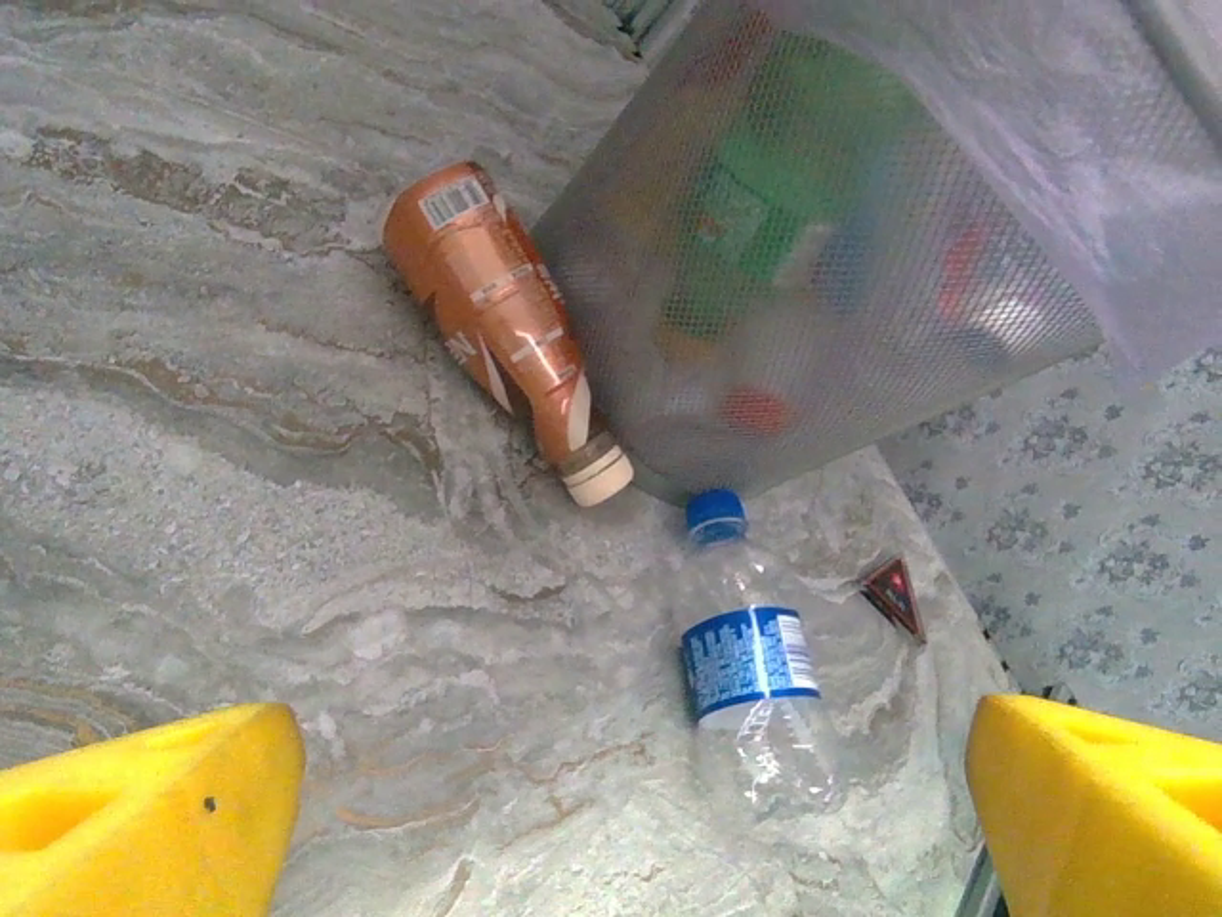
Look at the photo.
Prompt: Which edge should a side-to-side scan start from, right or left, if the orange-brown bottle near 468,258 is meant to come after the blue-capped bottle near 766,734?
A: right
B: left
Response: A

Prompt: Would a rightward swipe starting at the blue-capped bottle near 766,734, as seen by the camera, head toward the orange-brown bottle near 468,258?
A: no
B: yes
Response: A

